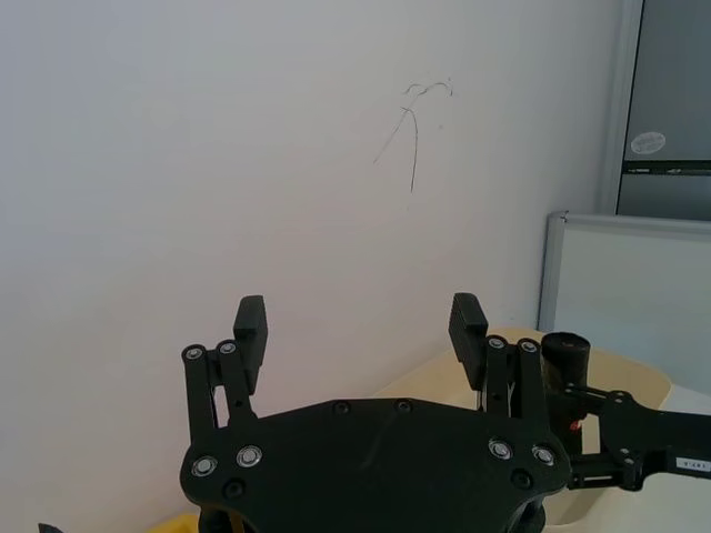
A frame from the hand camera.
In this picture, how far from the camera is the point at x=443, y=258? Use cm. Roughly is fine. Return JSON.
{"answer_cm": 68}
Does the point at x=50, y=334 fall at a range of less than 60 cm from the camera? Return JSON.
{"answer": true}
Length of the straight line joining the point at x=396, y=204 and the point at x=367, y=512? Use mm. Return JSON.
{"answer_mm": 491}
